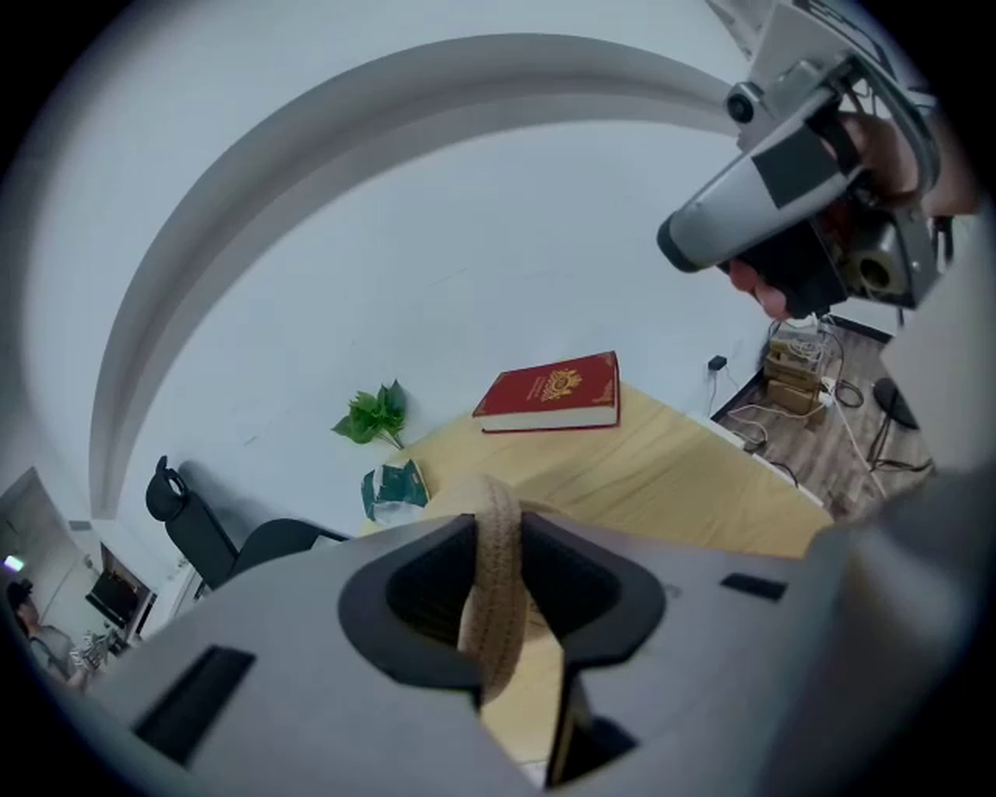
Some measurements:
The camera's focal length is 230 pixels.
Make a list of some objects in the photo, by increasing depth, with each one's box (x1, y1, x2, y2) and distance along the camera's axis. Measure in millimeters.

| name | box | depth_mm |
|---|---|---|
| green snack bag | [361, 459, 430, 526] | 365 |
| red hardcover book | [473, 352, 619, 433] | 392 |
| green leafy plant | [331, 380, 406, 450] | 498 |

